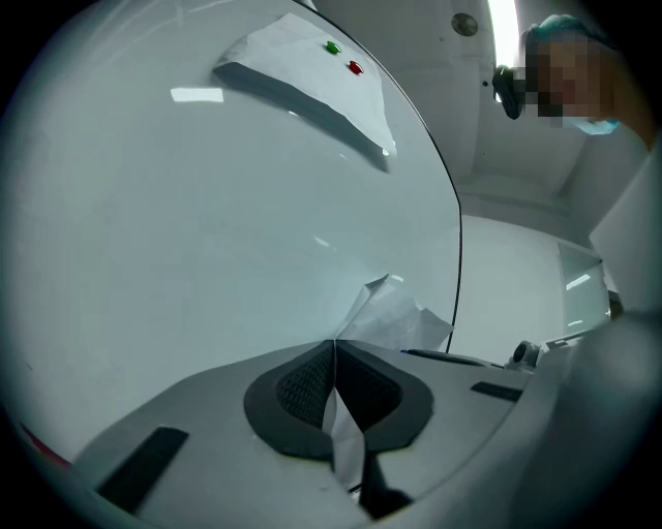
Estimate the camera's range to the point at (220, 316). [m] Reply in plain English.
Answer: It's roughly 0.068 m from the lens.
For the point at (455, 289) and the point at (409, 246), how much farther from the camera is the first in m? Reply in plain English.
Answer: About 0.196 m.
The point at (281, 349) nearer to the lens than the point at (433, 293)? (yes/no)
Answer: yes
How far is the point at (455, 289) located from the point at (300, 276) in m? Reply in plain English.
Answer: approx 0.478 m
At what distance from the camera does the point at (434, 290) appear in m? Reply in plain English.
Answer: It's roughly 0.250 m from the lens.
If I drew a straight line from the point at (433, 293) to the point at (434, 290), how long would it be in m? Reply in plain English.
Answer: About 0.008 m apart.
